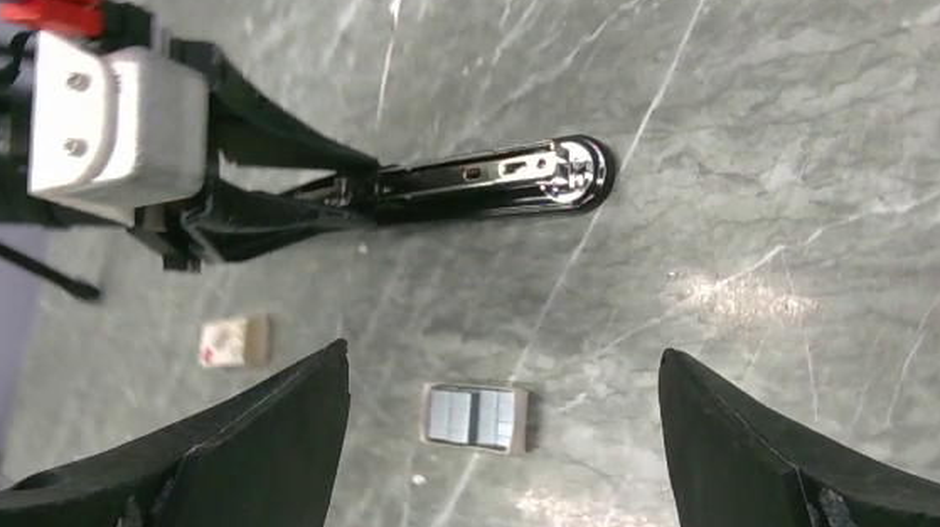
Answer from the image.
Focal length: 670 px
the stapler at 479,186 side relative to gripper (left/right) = left
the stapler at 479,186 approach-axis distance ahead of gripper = 16 cm
